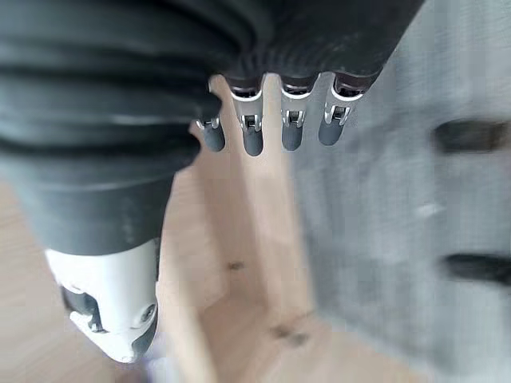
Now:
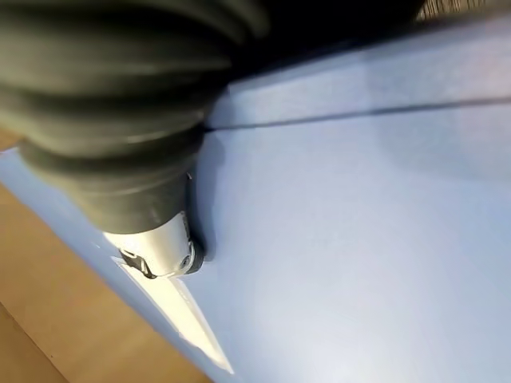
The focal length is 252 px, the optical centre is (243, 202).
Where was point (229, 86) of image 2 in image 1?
moved
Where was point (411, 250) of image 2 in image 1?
out of view
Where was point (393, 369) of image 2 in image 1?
out of view
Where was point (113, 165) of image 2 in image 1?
moved
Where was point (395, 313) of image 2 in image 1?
out of view
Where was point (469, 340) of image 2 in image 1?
out of view
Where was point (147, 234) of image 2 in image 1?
moved
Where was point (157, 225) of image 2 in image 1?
moved
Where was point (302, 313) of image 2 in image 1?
out of view
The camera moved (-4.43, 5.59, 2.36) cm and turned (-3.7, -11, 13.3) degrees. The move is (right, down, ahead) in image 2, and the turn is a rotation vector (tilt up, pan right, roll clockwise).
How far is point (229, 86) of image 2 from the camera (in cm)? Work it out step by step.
Match in image 1: it moved, so can't triangulate
Estimated depth ≈ 5.6 cm
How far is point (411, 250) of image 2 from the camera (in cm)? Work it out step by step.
Match in image 1: out of view, so can't triangulate
Estimated depth ≈ 8.0 cm
